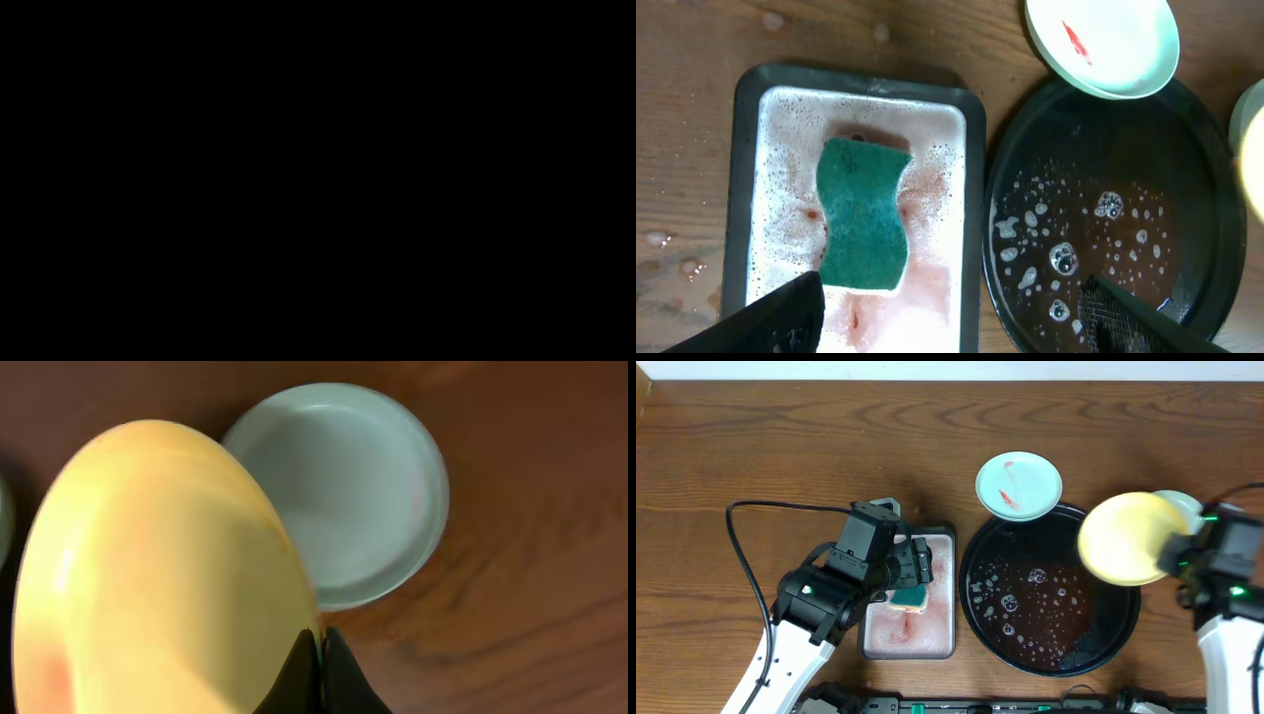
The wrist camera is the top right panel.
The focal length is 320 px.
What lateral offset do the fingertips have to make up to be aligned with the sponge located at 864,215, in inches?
Left: 2.7 in
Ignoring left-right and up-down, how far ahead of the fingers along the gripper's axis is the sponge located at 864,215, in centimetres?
14.2 cm
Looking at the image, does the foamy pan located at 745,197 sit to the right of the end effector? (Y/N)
N
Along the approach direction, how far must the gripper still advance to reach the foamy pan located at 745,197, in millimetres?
139 mm
